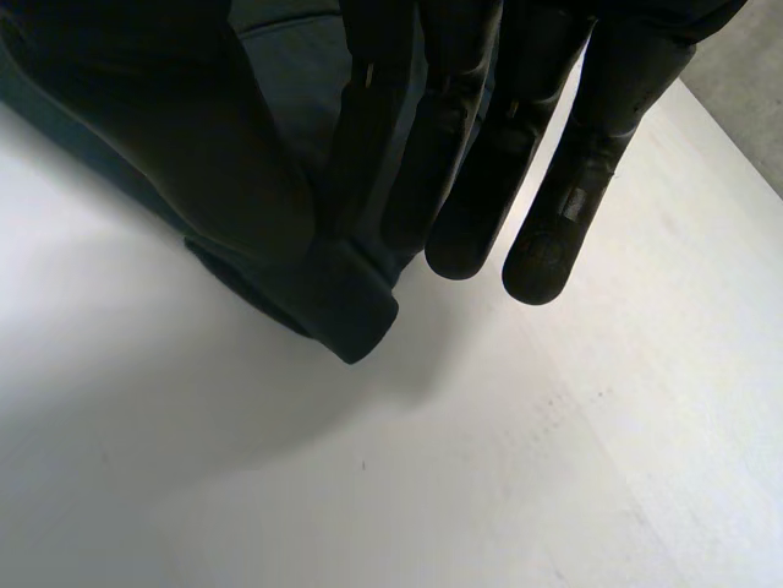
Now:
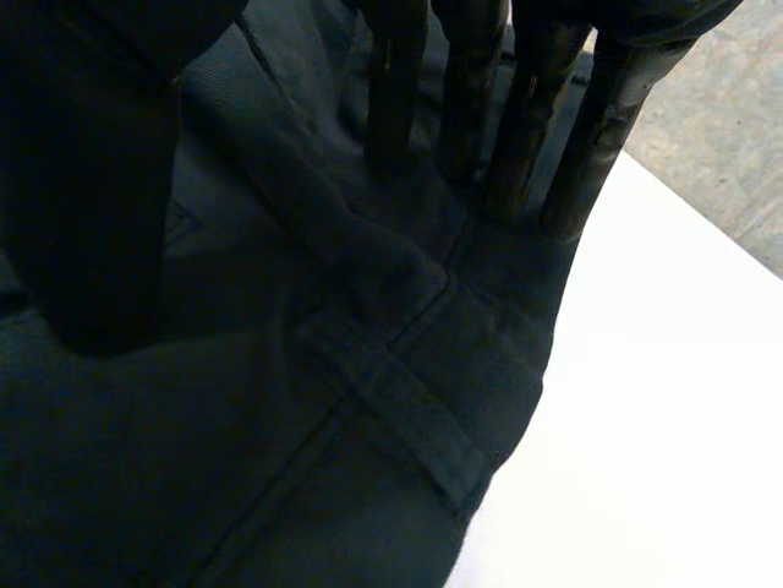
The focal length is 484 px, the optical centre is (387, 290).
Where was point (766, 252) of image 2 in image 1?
[698, 84]
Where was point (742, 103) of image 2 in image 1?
out of view
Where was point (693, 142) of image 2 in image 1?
out of view
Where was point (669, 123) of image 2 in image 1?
out of view
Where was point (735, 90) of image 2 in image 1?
out of view
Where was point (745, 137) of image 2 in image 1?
out of view
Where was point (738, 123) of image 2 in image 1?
out of view
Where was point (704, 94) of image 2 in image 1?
out of view
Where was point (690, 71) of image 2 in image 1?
out of view
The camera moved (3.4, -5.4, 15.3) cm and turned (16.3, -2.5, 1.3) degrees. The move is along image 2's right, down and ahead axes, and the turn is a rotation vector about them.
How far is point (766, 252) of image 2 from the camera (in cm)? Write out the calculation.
Match in image 1: (698, 84)
Lens distortion: small
Corrected for the turn = (698, 84) rotated by (-16.3, 2.5, -1.3) degrees = (700, 223)
Shift in x = 700 − 766 = -66 px
Pixels from centre = 700 − 387 = 313 px
Depth = (focal length × move right − pixels from centre × move ahead) / shift = (484 × 3.4 − 313 × 15.3) / (-66) = (1645.6 − 4788.9) / (-66) = -3143.3 / (-66) = 47.6 cm
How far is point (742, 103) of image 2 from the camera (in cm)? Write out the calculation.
Match in image 1: out of view, so can't triangulate
Depth by eye ≈ 48.5 cm
